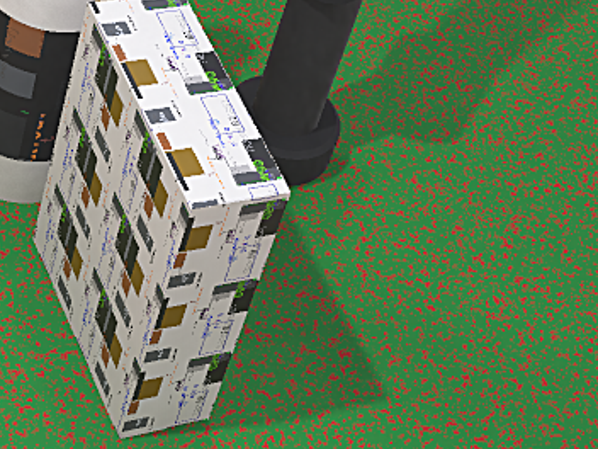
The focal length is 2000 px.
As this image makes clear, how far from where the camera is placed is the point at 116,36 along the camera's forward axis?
110.9cm

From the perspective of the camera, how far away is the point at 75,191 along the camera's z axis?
119.0 centimetres

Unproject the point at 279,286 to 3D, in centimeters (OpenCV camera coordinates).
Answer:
(-1.3, 4.0, 130.1)

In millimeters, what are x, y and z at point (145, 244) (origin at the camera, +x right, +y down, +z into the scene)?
(-85, 11, 1104)

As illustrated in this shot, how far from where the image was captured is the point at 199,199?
104.4 cm

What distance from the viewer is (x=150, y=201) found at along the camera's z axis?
108.7 centimetres

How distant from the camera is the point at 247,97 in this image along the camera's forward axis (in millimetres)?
1358

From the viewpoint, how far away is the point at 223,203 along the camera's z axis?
1047 millimetres

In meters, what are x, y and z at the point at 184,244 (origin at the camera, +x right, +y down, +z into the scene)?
(-0.061, 0.010, 1.061)

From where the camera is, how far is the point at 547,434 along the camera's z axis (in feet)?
4.184

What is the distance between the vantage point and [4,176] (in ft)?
4.180

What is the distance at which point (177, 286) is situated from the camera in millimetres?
1089
